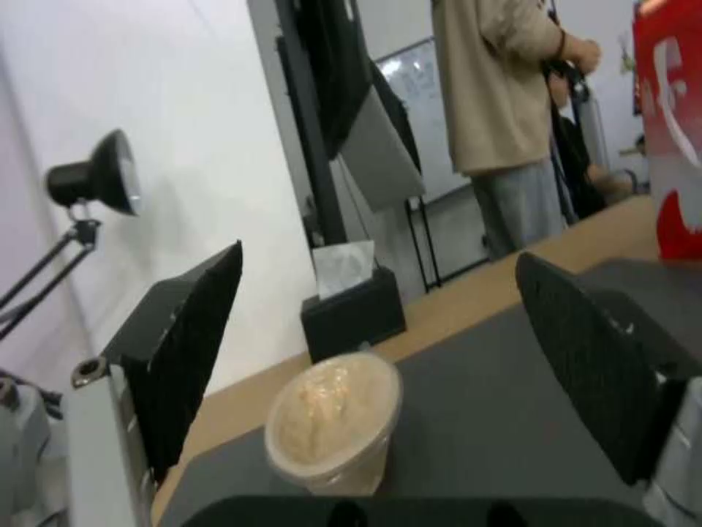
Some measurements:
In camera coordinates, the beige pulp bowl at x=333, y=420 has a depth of 44.6 cm.
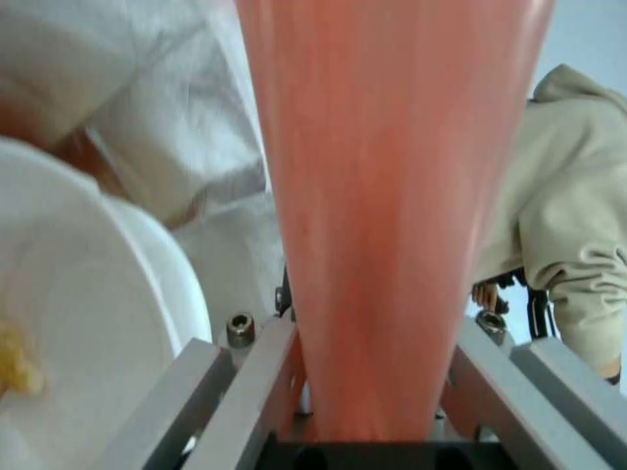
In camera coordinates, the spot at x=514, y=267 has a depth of 82.5 cm.
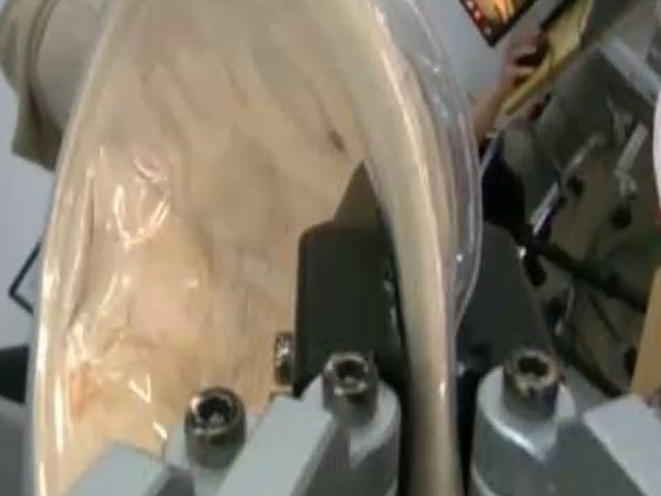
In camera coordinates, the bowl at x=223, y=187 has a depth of 19.3 cm.
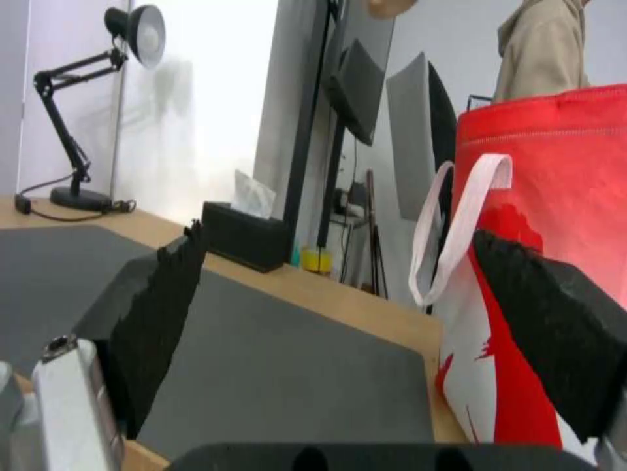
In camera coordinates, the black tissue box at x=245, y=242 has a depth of 82.3 cm.
